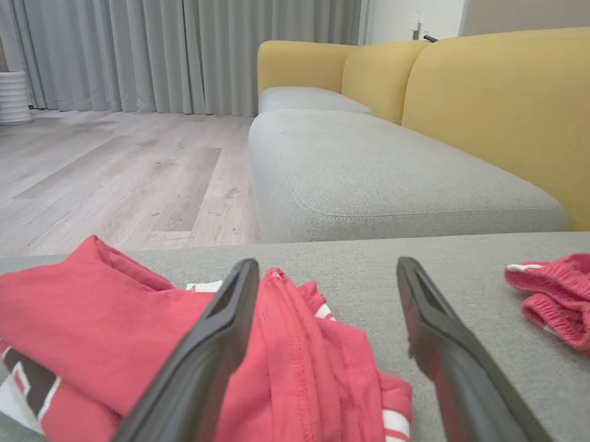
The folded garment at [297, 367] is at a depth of 6.2 inches.
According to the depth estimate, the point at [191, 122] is 119.6 inches from the camera.
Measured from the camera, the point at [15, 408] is 6.6 inches away.
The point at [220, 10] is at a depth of 124.1 inches.
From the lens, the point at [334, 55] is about 100.3 inches away.
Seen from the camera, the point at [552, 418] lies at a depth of 6.5 inches.
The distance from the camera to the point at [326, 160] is 28.8 inches.
